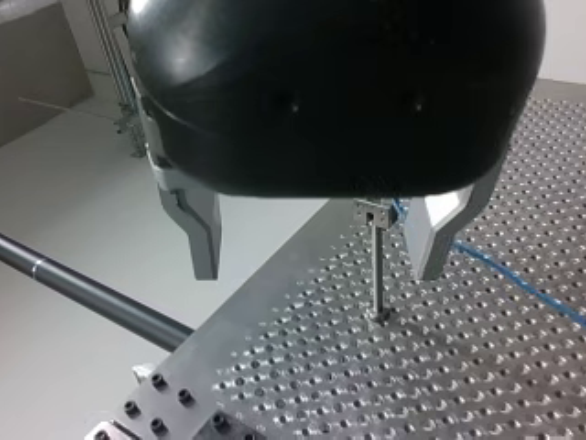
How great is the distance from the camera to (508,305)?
0.479 metres

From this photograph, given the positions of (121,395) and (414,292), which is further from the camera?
(121,395)

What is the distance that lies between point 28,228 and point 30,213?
0.099 meters

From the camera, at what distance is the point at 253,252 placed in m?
1.678

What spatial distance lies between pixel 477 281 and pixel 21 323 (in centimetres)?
141.8

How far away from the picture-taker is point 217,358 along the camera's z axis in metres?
0.465

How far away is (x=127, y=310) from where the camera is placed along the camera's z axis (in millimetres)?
565

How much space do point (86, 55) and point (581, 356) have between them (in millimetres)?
2680

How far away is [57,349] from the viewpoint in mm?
1456

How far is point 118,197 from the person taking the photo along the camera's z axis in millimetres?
2020

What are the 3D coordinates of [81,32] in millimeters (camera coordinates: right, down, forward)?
(-980, -870, 2575)

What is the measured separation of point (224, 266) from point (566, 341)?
1.272 m

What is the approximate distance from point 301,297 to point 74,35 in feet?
8.319

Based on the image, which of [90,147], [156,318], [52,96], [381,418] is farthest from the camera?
[52,96]

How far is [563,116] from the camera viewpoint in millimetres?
727

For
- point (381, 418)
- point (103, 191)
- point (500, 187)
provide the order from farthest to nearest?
point (103, 191) > point (500, 187) > point (381, 418)

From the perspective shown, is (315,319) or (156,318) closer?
(315,319)

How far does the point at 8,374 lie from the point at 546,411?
4.528ft

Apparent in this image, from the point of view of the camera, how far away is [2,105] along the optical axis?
241.1cm

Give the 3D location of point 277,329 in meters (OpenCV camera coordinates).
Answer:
(-0.014, 0.096, 0.485)

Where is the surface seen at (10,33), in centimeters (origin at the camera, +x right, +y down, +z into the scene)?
(-121.3, -79.7, 237.2)

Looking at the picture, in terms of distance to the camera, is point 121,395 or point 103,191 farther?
point 103,191

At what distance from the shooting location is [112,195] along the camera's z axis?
6.662ft
